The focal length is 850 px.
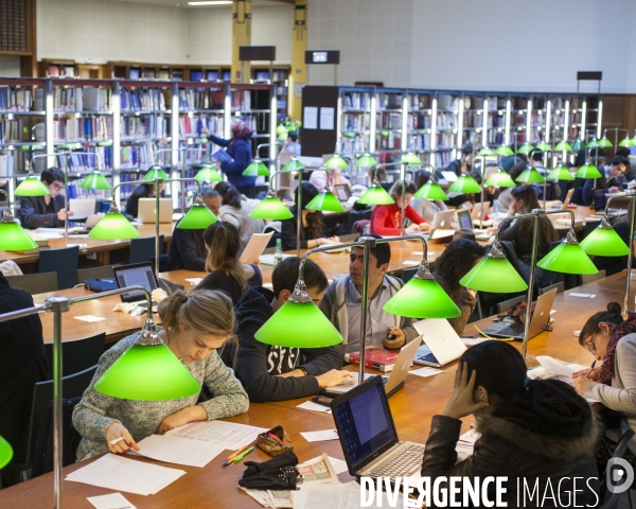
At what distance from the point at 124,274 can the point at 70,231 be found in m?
2.68

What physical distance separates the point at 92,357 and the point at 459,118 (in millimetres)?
11788

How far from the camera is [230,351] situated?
12.5 feet

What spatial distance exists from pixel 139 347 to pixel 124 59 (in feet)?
51.4

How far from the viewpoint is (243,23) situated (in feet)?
51.1

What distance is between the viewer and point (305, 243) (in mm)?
7109

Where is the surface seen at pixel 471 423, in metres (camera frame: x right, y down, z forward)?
(0.59, 0.65, 3.27)

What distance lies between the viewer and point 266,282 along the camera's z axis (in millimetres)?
5727

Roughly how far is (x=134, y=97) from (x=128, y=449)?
850cm

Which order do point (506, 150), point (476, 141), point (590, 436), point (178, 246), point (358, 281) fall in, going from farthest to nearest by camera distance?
point (476, 141) > point (506, 150) > point (178, 246) > point (358, 281) > point (590, 436)

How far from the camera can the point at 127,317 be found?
4.74 metres

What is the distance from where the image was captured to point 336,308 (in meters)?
4.34

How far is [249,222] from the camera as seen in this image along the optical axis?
740 cm

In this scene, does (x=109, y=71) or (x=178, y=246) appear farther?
(x=109, y=71)

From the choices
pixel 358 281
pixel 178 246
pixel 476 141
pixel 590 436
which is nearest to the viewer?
pixel 590 436

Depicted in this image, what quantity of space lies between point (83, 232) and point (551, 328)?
14.2 feet

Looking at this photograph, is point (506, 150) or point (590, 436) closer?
point (590, 436)

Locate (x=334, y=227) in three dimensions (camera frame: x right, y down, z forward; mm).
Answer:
(180, -297, 9328)

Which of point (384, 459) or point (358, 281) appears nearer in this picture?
point (384, 459)

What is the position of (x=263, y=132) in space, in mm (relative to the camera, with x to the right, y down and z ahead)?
(-825, -1850, 12836)

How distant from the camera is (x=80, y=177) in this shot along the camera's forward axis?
1030cm

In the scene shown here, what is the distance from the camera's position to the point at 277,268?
364cm

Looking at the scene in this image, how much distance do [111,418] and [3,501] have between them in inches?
20.0
